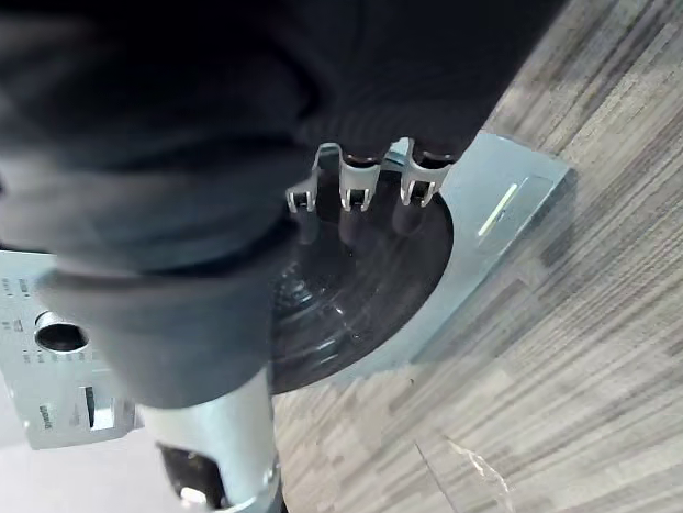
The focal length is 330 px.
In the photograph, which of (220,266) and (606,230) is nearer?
(220,266)

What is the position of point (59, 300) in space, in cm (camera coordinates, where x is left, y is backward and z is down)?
(4.7, -5.3, 0.7)

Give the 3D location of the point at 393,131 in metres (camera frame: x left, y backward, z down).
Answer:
(-0.012, -0.080, -0.029)

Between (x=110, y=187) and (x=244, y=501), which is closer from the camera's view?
(x=110, y=187)

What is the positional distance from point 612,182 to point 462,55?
1.994ft

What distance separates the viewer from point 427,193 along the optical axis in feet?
0.504

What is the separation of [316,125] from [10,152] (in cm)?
4.8

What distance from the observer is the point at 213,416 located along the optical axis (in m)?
0.066

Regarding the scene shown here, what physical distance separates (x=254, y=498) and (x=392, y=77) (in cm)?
12.0

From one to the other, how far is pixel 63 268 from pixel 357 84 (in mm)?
60

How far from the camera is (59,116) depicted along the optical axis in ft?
0.123

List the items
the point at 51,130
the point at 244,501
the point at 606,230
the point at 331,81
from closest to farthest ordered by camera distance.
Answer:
the point at 51,130 < the point at 331,81 < the point at 244,501 < the point at 606,230

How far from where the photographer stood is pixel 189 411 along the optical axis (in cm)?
6.4

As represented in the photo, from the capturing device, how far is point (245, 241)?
0.173 ft

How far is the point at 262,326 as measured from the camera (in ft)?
0.202

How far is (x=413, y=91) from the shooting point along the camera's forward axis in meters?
0.069

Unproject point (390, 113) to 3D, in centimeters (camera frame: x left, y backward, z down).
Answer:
(-1.1, -7.4, -3.1)

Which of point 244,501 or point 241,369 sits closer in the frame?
point 241,369

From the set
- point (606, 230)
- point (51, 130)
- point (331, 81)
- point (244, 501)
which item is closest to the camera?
point (51, 130)

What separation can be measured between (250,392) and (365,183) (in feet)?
0.375

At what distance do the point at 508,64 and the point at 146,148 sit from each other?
69 millimetres

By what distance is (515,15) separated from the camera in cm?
6.3

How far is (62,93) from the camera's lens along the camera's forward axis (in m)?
0.036
